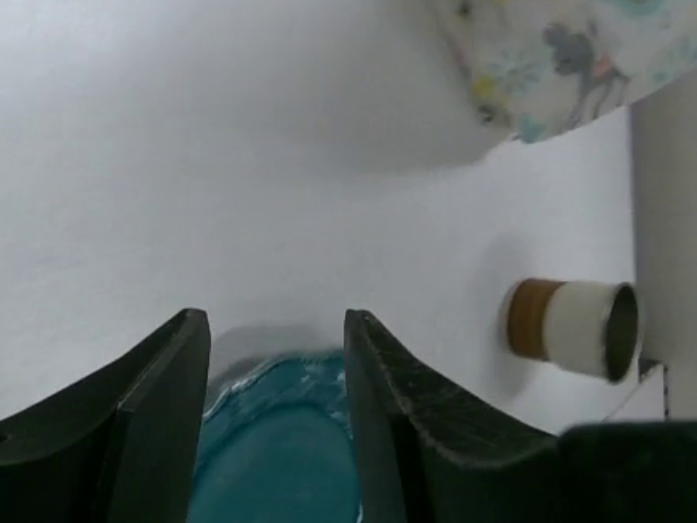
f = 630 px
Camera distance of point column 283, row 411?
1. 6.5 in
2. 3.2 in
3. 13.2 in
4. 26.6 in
3. 13.2 in
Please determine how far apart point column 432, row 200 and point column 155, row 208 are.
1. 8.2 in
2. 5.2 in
1. 8.2 in
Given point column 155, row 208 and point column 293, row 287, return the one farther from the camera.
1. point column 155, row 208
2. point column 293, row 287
2. point column 293, row 287
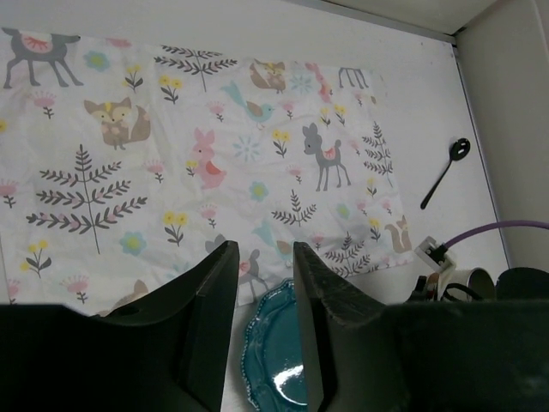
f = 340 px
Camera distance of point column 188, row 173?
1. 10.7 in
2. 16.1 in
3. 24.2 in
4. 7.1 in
2. 16.1 in
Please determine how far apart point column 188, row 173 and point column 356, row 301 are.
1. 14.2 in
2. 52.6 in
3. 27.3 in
1. 14.2 in
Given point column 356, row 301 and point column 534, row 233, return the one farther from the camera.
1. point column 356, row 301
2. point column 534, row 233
2. point column 534, row 233
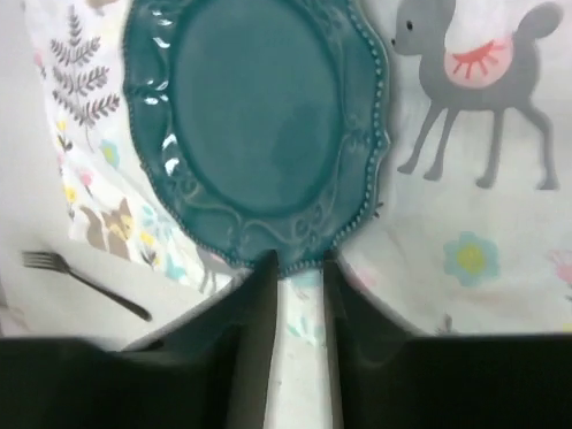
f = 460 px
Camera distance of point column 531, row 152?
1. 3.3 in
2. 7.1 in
2. 7.1 in
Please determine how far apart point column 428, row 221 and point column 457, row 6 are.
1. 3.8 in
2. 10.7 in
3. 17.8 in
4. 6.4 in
1. 3.8 in
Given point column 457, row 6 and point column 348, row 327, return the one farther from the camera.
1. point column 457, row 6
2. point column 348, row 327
1. point column 457, row 6
